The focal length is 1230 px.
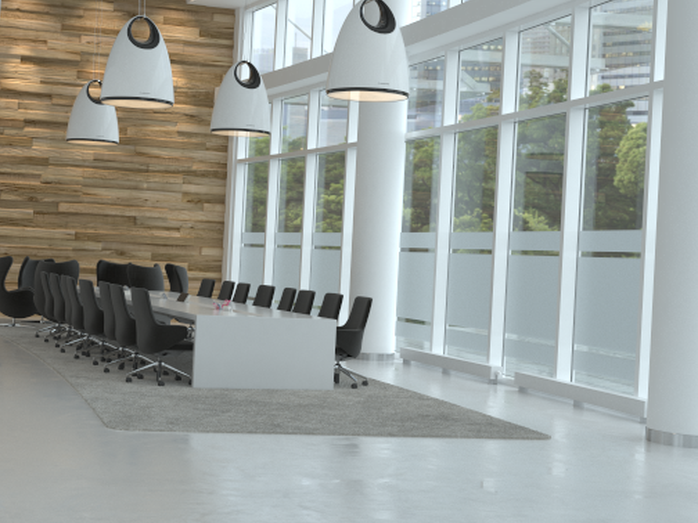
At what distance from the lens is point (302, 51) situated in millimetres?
21563

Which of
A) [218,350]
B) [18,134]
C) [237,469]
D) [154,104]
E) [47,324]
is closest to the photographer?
[237,469]

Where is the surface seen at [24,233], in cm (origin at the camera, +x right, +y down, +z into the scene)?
(-604, -53, 2241)

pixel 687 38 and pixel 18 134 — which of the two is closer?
pixel 687 38

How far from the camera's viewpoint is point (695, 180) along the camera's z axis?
1012 centimetres

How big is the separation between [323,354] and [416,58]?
6158 mm

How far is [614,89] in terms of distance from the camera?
13.0 m

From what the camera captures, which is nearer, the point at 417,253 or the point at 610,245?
the point at 610,245

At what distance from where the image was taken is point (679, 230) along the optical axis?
10.2 metres

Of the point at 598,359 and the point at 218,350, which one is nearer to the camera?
the point at 218,350

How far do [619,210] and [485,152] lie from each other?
3203mm

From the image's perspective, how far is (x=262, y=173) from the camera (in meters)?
22.9

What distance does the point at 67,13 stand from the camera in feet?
74.2

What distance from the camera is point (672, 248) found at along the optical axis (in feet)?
33.5

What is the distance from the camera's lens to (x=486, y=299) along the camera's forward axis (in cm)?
1549

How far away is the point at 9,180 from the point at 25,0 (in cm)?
337

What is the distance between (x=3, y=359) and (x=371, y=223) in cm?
548

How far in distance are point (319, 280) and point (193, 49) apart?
5.92m

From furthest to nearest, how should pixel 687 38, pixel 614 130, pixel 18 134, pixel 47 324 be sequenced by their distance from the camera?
pixel 18 134 > pixel 47 324 > pixel 614 130 > pixel 687 38

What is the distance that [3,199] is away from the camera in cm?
2227

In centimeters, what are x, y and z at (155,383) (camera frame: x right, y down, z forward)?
(-195, 124, 1226)

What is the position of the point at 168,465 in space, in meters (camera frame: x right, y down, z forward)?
(-1.14, 1.29, 7.70)

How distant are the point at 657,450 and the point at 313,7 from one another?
12772 millimetres
